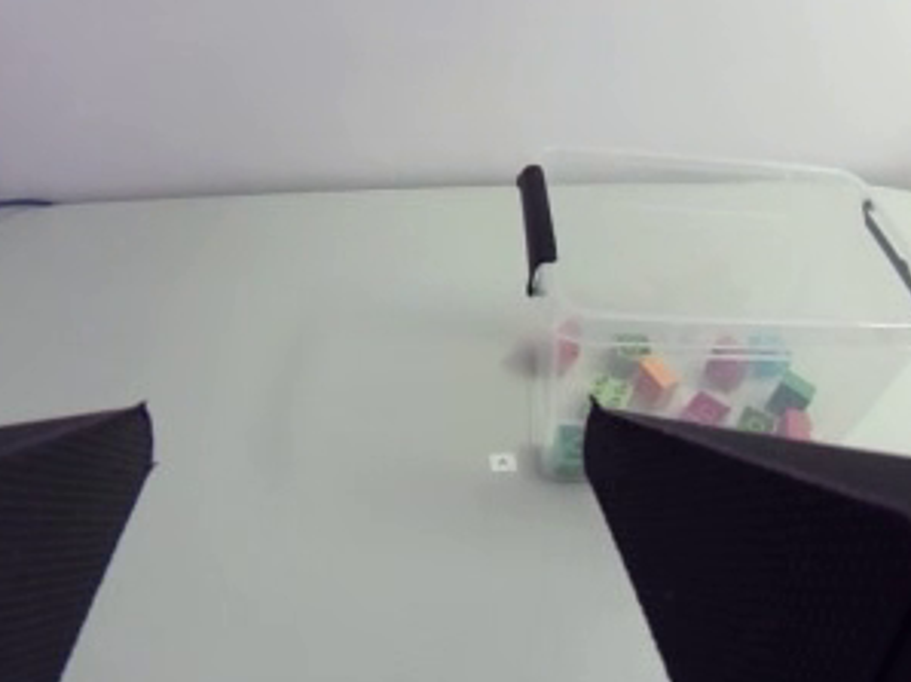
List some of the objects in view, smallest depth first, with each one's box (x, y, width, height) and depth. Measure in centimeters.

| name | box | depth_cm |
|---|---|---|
| colorful wooden block | [749, 333, 40, 43] | 35.3 |
| colorful wooden block | [703, 336, 46, 55] | 36.5 |
| colorful wooden block | [633, 355, 46, 52] | 37.9 |

